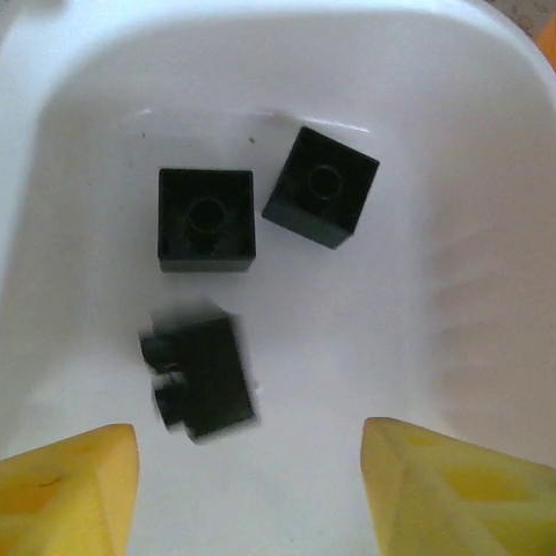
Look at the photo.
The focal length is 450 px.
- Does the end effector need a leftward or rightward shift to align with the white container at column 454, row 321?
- right
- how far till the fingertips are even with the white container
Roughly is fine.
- 3in
